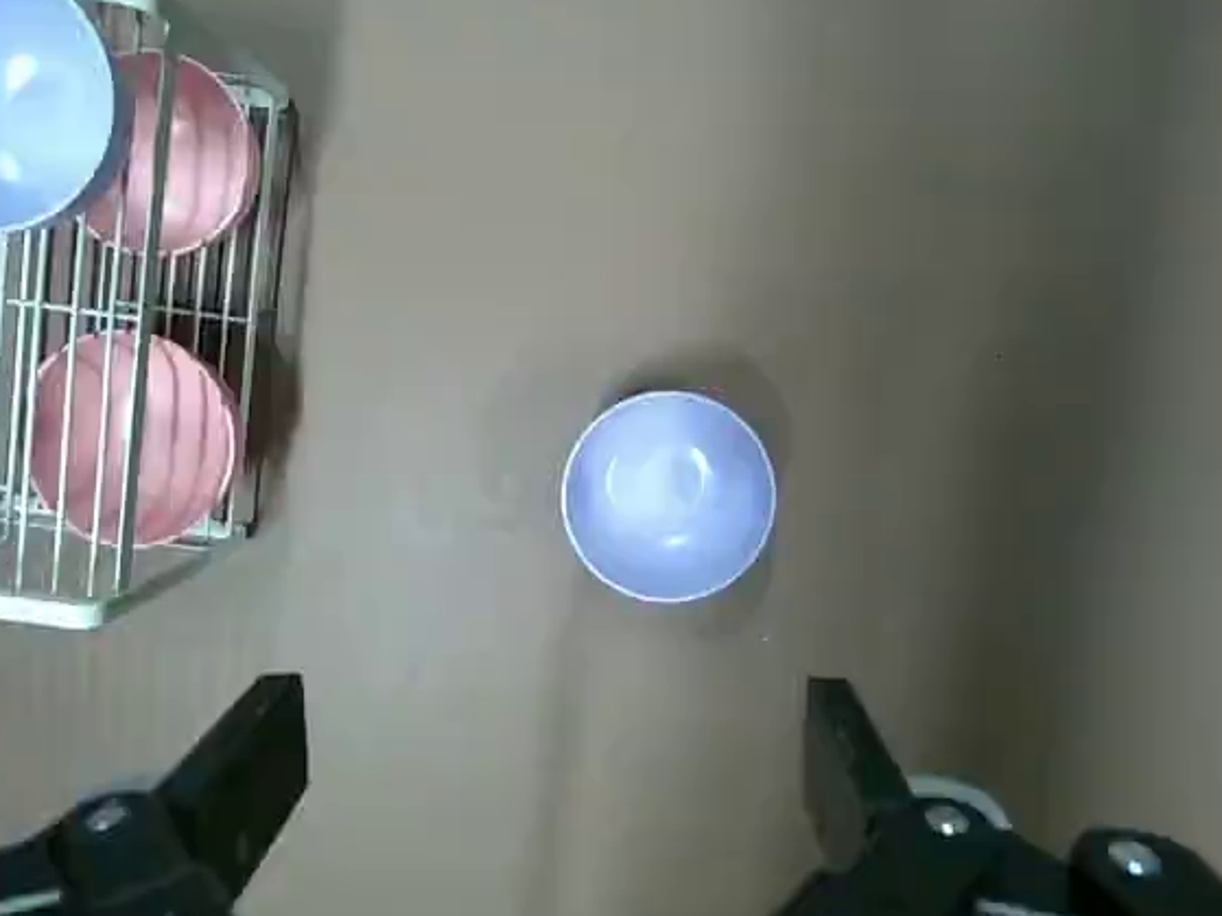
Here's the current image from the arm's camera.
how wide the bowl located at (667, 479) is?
The real width of the bowl located at (667, 479) is roughly 14 centimeters.
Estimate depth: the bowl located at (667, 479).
The estimated depth of the bowl located at (667, 479) from the camera is 59 centimeters.
